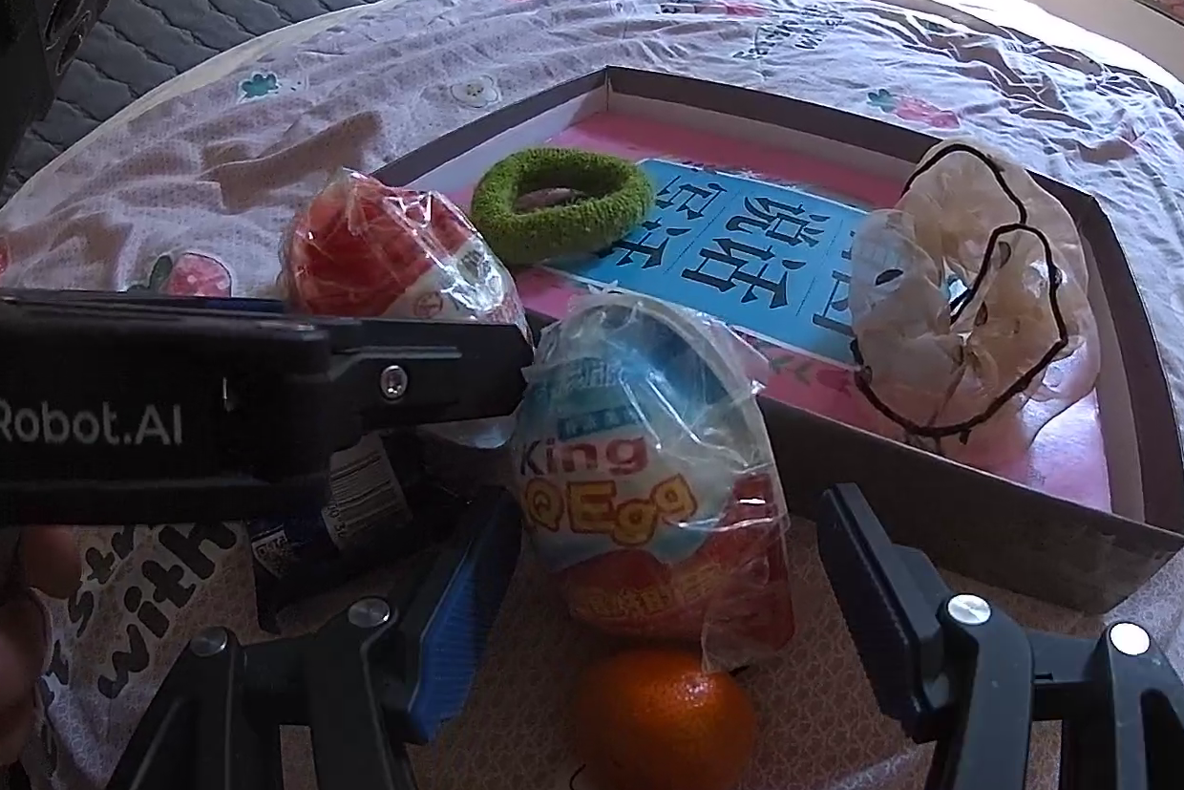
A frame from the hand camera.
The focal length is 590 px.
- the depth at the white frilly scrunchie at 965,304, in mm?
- 167 mm
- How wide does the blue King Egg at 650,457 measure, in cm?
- 4.8 cm
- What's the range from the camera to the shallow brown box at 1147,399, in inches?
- 5.8 in
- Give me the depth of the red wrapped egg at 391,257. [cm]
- 11.0 cm
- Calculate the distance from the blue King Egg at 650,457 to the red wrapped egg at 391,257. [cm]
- 6.7 cm
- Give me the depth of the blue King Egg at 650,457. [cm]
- 9.4 cm
